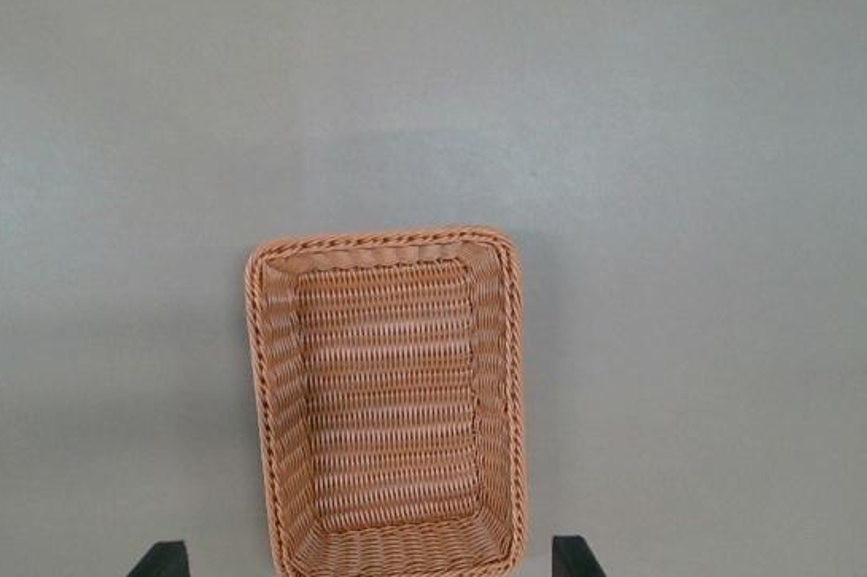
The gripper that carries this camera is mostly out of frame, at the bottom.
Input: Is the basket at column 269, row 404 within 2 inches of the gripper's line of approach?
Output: No.
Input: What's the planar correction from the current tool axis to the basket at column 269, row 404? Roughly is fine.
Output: It's 0.12 meters left and 0.06 meters down.
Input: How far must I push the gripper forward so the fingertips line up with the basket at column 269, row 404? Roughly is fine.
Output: Around 0.40 meters to go.
